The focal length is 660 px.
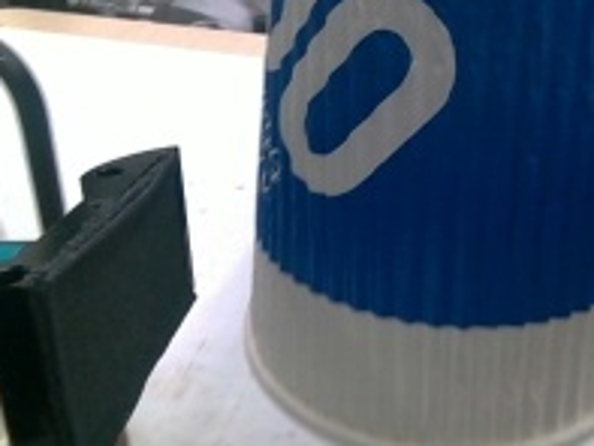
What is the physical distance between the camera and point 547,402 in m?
0.091

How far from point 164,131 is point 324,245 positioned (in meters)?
0.334

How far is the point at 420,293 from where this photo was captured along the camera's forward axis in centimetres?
8.7

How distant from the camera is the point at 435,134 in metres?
0.080

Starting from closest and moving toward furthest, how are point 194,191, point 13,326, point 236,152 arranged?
point 13,326
point 194,191
point 236,152

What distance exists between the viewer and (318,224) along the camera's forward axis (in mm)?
92

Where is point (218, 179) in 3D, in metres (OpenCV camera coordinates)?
(-0.041, -0.024, 0.360)

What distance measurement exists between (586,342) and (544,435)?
0.015 metres

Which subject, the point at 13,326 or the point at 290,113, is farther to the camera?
the point at 290,113

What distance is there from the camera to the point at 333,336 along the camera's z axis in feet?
0.313

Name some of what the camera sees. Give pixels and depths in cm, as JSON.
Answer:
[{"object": "cup", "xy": [459, 164], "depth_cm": 8.0}]

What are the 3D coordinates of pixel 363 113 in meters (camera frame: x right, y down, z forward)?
(0.009, -0.014, 0.083)

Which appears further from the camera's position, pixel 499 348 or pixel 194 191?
pixel 194 191

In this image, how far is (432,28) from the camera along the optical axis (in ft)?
0.248

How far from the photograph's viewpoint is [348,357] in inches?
3.73

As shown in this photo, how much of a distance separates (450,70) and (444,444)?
52mm

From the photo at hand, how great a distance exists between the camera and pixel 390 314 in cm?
8.9

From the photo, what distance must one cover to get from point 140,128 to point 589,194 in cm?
36.1
